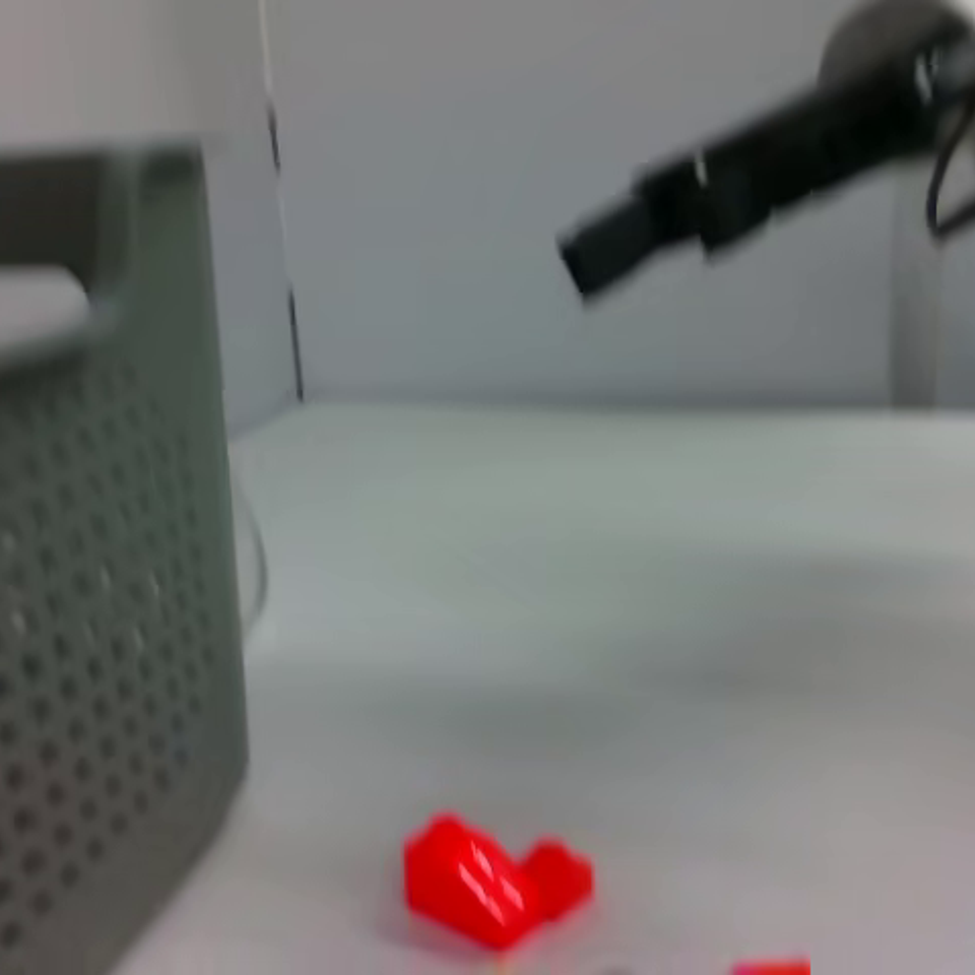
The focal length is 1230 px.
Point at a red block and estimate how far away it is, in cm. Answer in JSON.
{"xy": [464, 882], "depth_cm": 30.0}
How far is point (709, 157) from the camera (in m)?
0.372
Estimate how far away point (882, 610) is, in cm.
47.0
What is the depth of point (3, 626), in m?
0.247
